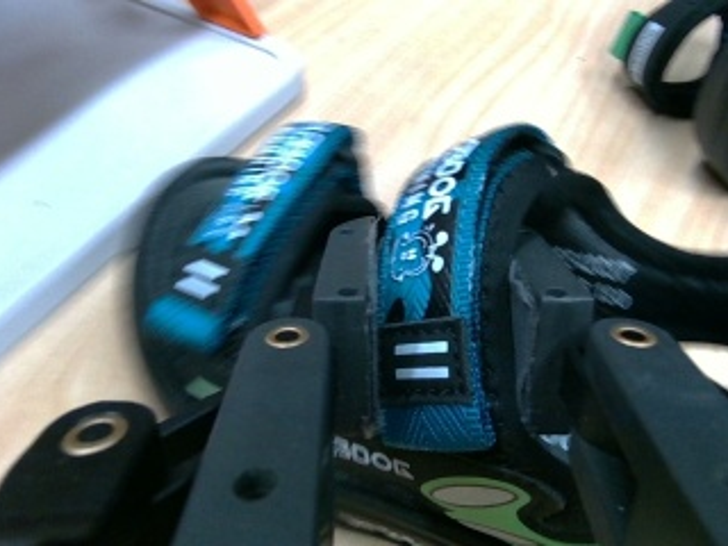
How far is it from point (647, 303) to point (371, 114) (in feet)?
0.515

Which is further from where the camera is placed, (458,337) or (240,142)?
(240,142)

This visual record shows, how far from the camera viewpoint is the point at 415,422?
0.289 ft

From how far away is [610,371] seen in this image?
0.214 feet

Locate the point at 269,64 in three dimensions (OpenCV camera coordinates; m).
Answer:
(-0.043, -0.095, 0.228)

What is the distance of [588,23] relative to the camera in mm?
267

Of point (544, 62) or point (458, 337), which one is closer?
point (458, 337)

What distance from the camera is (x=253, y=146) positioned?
8.41 inches

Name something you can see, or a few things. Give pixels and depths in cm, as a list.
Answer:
- white rack [51, 171]: 19.6 cm
- worktop [460, 69]: 24.4 cm
- black sandal [710, 308]: 9.6 cm

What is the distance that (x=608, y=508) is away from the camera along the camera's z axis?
62mm

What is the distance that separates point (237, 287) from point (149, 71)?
175mm

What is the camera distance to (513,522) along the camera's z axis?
0.320ft

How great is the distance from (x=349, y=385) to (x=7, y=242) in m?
0.156

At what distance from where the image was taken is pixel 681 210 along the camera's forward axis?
189 millimetres

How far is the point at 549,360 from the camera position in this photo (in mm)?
79

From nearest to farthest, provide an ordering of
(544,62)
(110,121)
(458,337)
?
(458,337) → (110,121) → (544,62)

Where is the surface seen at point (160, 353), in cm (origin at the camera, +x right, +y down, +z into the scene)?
(-4.3, 1.7, 10.8)

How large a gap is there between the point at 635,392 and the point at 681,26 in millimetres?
206
